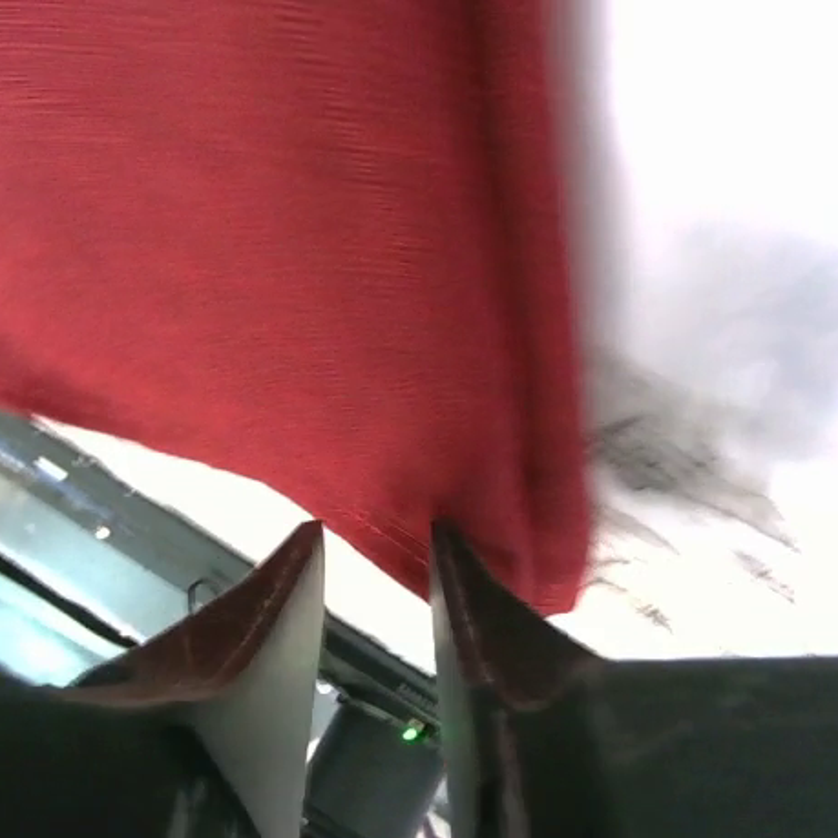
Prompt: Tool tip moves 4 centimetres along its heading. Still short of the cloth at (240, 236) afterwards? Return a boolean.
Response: false

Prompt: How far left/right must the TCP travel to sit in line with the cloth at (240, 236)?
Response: 2.2 centimetres to the left, roughly.

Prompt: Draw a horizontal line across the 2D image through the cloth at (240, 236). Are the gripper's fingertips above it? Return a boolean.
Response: False.

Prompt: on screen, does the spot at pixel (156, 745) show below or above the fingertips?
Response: In the 2D image, the spot at pixel (156, 745) is below the fingertips.

